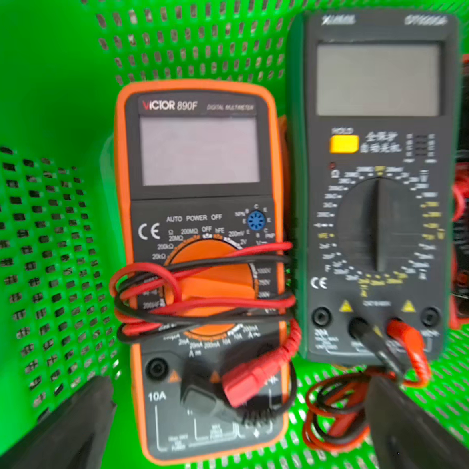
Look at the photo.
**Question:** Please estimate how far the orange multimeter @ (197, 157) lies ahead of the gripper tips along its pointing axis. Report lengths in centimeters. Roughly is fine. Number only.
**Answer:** 7

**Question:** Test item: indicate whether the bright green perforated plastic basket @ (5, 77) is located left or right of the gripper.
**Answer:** left

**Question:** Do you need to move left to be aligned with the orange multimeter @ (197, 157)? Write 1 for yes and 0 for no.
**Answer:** 1

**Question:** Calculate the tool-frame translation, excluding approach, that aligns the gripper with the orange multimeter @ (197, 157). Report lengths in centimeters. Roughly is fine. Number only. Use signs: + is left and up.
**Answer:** [2, 6]

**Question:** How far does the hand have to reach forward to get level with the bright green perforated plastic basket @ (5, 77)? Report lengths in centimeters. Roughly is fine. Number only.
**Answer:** 7

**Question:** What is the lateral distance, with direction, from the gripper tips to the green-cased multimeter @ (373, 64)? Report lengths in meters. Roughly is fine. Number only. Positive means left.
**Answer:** -0.07

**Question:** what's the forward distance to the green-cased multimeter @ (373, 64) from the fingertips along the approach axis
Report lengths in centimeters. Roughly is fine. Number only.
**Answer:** 9

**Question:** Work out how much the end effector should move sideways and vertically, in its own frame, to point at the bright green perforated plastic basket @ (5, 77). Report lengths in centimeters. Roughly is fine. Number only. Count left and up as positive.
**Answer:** [10, 9]

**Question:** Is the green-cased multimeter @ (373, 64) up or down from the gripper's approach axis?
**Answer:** up

